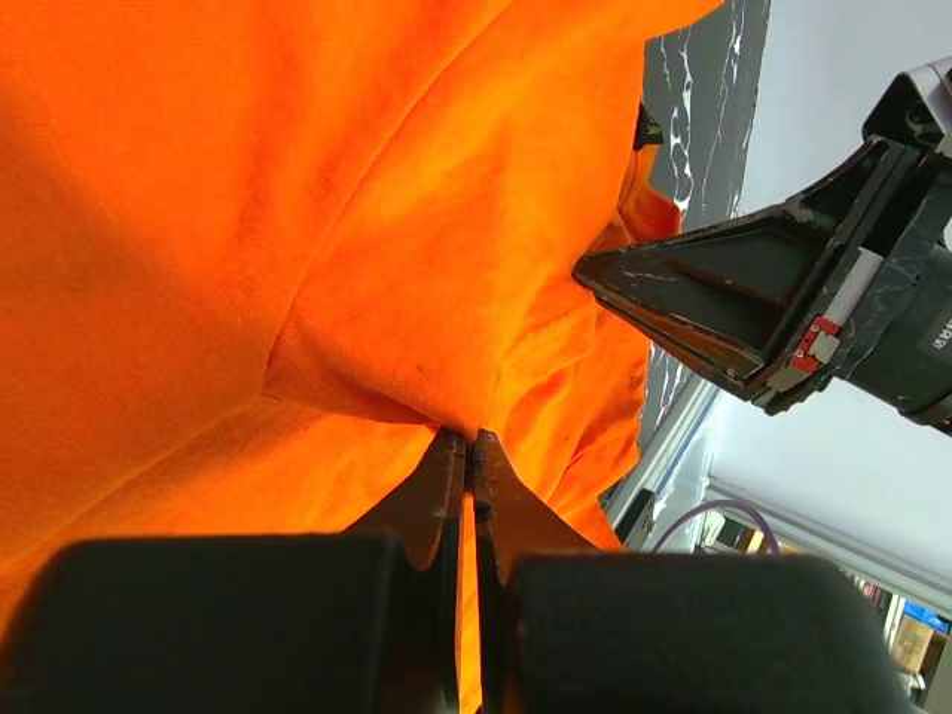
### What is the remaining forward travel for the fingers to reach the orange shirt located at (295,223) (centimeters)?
1.2 centimeters

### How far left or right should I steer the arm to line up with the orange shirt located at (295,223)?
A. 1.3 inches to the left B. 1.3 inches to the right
A

